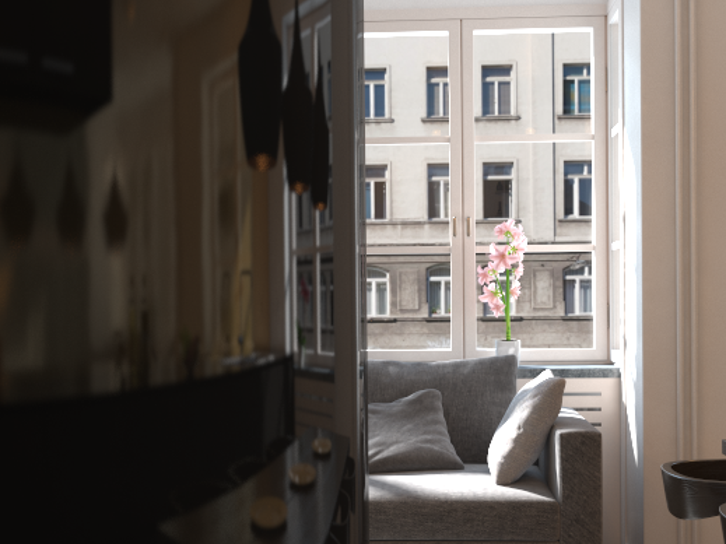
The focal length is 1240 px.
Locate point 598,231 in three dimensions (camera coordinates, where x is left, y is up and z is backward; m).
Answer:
(-1.13, 0.19, -5.93)

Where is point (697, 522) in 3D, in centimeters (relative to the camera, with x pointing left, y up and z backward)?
(-134, -100, -490)

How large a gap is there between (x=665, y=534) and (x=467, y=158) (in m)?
2.03

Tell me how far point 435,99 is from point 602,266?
5543 cm

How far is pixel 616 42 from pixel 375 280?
46.2 m

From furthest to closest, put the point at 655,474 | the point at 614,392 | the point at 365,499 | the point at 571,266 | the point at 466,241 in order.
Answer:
the point at 571,266, the point at 466,241, the point at 614,392, the point at 655,474, the point at 365,499

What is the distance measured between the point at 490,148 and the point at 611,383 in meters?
54.8

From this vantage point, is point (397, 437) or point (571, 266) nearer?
point (397, 437)

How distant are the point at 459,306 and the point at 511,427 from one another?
1331 millimetres

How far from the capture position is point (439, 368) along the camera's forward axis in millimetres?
5379

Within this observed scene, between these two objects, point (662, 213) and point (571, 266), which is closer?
point (662, 213)

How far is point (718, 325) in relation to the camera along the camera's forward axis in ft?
16.2

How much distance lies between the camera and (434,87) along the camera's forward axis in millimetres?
60708

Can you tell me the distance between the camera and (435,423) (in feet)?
16.8

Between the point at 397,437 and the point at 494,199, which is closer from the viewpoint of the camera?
the point at 397,437

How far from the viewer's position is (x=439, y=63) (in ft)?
199

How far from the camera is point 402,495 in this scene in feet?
14.7

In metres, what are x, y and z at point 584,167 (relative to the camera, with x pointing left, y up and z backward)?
(-10.41, 4.92, -58.38)

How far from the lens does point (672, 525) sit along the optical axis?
4947 millimetres

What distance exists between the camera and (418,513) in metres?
4.43

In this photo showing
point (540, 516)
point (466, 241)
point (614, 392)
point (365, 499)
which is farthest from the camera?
point (466, 241)

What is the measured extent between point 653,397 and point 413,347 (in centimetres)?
5532

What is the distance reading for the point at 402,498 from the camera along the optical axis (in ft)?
14.7
